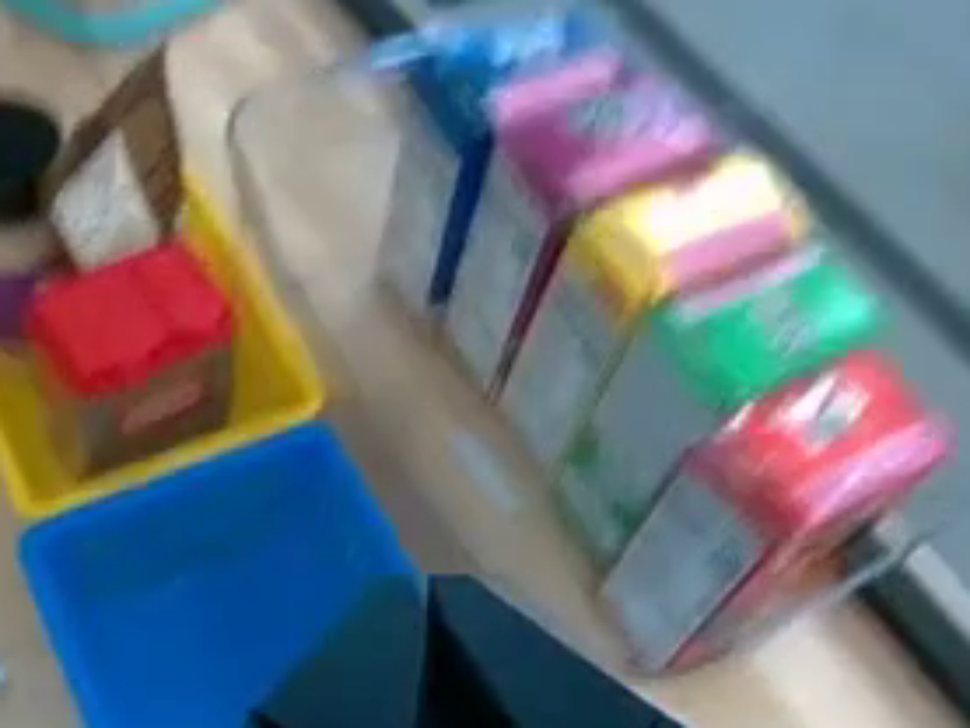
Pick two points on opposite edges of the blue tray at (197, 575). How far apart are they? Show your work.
Real size ≈ 11.3 cm
Edge pixels: (70, 682), (401, 548)
Size in the image = √((401 - 70)² + (682 - 548)²) = 357 px
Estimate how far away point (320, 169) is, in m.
0.542
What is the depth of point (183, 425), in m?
0.421
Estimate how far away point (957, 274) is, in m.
1.810
